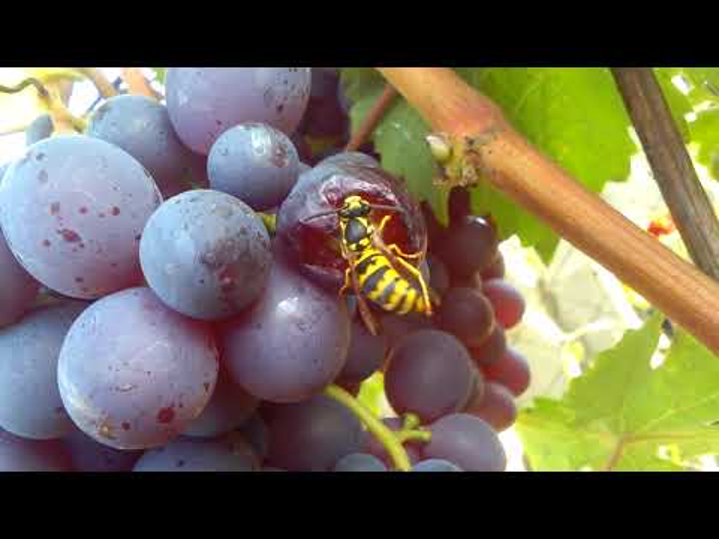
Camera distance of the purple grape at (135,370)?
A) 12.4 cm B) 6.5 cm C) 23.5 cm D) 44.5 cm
A
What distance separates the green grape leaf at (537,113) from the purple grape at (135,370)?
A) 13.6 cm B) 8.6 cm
B
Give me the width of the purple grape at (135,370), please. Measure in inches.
0.7 in.
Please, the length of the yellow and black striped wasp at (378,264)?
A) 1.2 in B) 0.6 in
B
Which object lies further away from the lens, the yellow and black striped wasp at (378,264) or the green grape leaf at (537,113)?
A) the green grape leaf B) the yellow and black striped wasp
A
